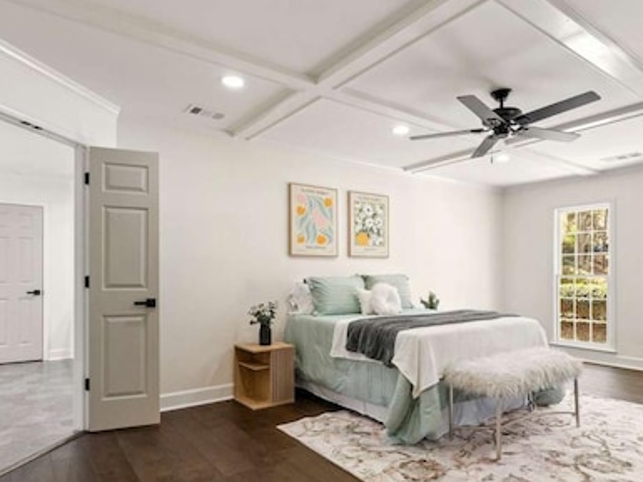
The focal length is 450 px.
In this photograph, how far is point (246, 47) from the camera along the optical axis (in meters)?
2.88

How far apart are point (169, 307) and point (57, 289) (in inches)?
130

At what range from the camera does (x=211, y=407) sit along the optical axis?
13.2 feet

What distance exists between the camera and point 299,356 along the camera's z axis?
4.44m

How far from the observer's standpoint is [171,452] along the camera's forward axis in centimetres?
300

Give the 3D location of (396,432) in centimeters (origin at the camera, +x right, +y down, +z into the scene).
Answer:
(54, 137, 310)

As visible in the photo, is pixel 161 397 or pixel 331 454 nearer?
pixel 331 454

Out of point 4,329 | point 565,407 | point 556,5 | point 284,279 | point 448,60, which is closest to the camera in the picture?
point 556,5

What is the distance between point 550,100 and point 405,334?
2.17m

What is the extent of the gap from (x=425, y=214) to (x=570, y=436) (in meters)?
3.59

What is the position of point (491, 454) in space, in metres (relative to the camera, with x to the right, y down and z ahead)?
(1.13, 1.42, 2.84)

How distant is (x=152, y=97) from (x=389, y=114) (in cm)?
188

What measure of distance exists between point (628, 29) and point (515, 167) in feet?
10.8

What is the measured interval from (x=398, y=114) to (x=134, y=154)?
7.02ft

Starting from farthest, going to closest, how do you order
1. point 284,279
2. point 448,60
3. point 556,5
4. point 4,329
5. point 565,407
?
point 4,329 > point 284,279 > point 565,407 > point 448,60 > point 556,5

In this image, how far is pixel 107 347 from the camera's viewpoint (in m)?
3.48

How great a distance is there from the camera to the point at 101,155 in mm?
3564

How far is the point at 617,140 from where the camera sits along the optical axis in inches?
176

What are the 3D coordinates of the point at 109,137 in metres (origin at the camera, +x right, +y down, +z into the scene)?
(-1.69, -0.81, 3.79)

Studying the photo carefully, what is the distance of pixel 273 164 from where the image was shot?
484cm

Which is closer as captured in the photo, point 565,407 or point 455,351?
point 455,351

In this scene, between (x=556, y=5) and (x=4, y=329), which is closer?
(x=556, y=5)

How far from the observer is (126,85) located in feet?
11.2
